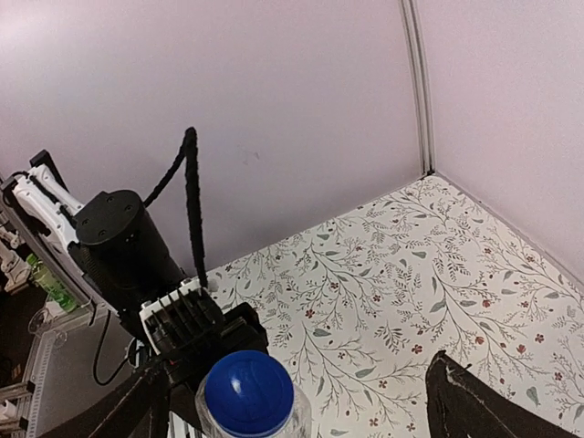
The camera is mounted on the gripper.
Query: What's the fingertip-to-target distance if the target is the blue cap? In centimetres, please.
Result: 1.6 cm
